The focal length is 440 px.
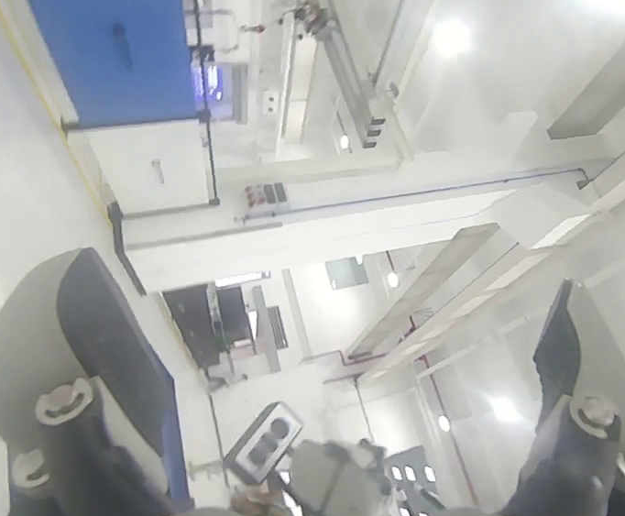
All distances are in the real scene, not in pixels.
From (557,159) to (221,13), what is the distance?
5.015 m

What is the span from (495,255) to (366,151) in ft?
11.210

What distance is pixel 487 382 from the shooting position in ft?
27.537

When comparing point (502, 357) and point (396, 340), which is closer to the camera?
point (502, 357)

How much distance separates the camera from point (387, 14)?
538.8cm

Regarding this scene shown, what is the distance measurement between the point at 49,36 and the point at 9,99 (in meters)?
0.635

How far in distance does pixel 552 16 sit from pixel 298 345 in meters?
7.551

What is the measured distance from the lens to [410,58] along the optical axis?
16.950 feet

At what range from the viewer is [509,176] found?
19.455 ft

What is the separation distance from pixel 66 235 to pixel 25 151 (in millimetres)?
679

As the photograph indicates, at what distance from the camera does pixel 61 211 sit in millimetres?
3170

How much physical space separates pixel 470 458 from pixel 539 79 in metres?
7.334

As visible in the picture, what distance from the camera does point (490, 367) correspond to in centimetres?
829.8

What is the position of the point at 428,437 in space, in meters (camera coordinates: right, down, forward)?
(2.644, 4.105, 9.751)

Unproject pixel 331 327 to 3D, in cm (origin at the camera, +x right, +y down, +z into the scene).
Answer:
(43.6, 158.1, 997.7)

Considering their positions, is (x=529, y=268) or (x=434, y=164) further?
(x=529, y=268)

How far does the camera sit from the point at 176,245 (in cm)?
485.1

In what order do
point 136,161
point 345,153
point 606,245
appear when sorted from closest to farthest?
point 136,161
point 345,153
point 606,245

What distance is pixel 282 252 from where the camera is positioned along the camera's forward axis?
18.451ft

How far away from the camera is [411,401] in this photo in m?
10.408

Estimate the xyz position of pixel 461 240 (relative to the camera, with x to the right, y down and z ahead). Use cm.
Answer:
(255.3, -30.0, 735.5)

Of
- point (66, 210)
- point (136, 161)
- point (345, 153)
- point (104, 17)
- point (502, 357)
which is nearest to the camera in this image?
point (104, 17)

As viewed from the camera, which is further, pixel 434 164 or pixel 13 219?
pixel 434 164
